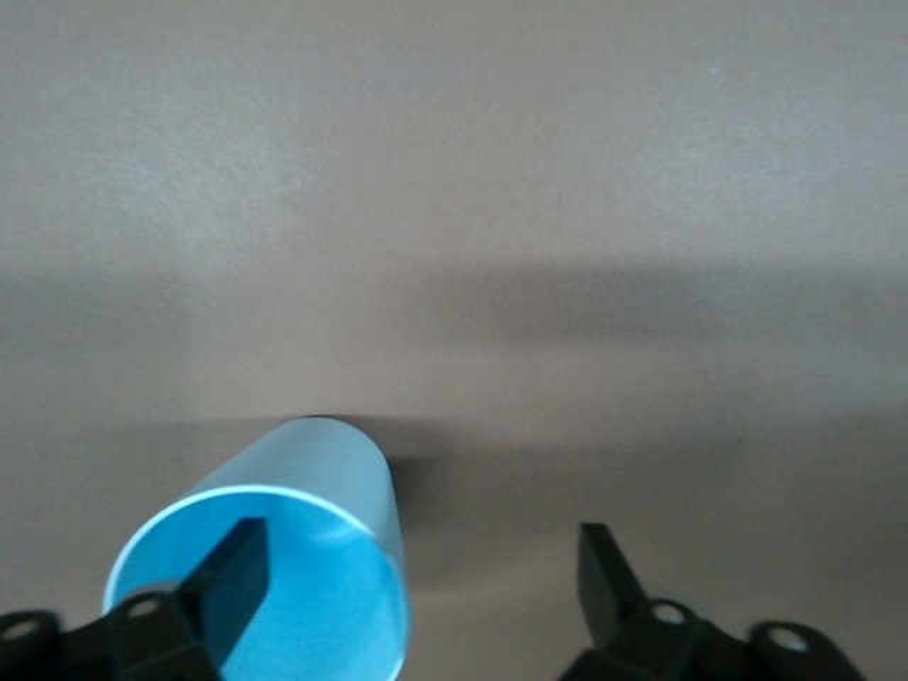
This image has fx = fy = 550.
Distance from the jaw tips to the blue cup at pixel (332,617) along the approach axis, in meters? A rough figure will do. 0.02 meters
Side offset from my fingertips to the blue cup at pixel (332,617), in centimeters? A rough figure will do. left by 3 centimeters
